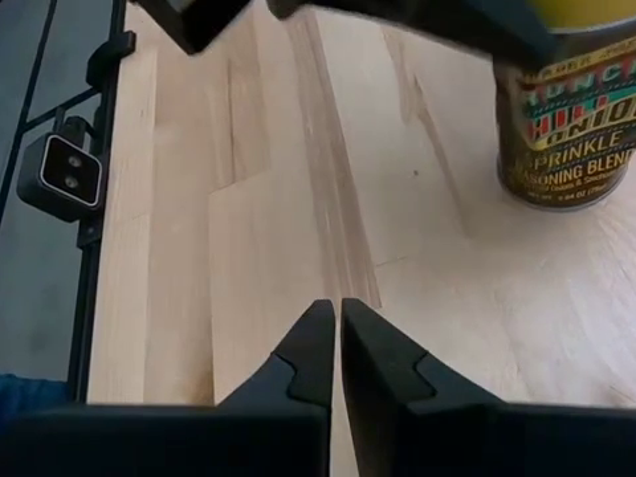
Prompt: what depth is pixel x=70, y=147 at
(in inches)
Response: The camera is 11.5 inches from pixel x=70, y=147.

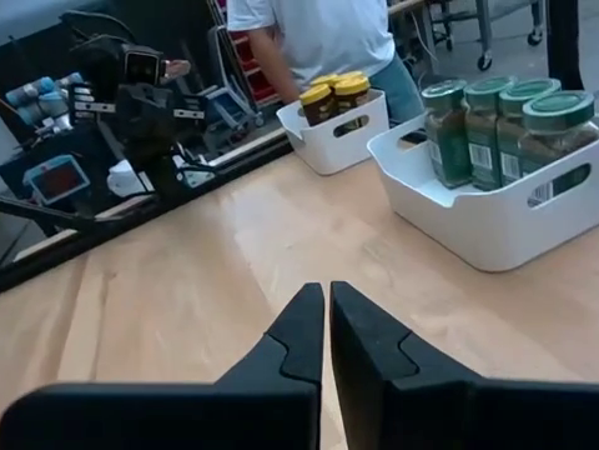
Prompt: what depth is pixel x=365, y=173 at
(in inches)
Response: The camera is 22.9 inches from pixel x=365, y=173.

